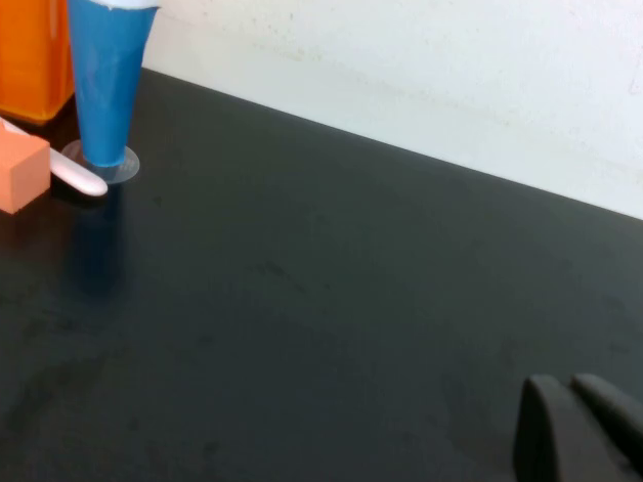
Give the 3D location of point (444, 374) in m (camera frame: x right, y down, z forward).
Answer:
(0.080, 0.086, 0.402)

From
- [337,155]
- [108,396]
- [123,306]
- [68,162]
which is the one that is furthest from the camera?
[337,155]

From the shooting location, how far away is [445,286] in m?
0.467

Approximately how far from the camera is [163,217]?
0.434 meters

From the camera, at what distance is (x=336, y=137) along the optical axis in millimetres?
579

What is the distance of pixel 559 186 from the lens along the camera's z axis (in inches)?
24.38

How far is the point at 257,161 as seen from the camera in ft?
1.690

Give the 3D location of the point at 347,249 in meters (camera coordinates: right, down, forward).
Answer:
(0.020, 0.006, 0.465)

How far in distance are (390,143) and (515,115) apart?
0.116 meters

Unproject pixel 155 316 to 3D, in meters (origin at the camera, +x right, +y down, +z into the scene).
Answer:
(-0.099, 0.045, 0.369)

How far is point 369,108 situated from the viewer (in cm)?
58.9

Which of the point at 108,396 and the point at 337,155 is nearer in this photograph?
the point at 108,396

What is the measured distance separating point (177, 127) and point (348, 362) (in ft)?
0.836

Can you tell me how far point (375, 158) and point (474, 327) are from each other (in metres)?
0.199

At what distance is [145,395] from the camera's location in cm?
32.9

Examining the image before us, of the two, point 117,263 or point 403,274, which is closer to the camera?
point 117,263

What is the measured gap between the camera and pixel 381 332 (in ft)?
1.354

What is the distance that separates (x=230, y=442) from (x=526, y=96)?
0.408 meters

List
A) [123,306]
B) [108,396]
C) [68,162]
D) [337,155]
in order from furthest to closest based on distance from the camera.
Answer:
1. [337,155]
2. [68,162]
3. [123,306]
4. [108,396]

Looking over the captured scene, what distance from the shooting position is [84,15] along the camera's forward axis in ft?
1.209

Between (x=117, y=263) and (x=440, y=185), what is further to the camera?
(x=440, y=185)

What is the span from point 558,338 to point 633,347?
0.067 m

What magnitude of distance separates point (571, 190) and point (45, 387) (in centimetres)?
50.9
